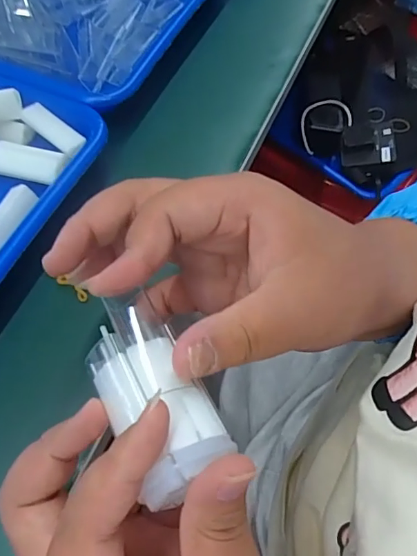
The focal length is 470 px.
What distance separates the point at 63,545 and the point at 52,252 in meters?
0.115

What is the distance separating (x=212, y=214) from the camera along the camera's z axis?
0.649 feet

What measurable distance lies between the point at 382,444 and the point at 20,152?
0.268 metres

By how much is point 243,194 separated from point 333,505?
0.179 m

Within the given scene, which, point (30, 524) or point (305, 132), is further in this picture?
point (305, 132)

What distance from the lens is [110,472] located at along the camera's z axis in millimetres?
142

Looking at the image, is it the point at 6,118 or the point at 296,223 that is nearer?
the point at 296,223

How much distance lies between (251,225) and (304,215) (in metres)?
0.023

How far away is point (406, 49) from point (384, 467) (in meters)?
0.831

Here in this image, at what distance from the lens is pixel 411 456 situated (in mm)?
177

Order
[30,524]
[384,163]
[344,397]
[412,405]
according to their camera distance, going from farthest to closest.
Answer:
[384,163] > [344,397] > [412,405] > [30,524]

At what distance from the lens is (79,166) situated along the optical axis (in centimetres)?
29.4

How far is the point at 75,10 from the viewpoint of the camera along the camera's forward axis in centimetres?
38.9

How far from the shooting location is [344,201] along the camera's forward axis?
0.754m

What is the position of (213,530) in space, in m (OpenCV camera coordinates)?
(0.002, 0.083, 0.150)

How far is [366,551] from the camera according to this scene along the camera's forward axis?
16.6 centimetres

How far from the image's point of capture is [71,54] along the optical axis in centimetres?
35.9

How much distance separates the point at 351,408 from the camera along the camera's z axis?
29.4 cm

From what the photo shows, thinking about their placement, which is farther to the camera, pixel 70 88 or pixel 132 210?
pixel 70 88

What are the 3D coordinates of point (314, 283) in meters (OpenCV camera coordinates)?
(0.044, 0.003, 0.197)

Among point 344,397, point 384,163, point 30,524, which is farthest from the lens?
point 384,163

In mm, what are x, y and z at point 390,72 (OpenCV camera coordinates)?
(299, -339, 815)

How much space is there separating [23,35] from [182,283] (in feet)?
0.779
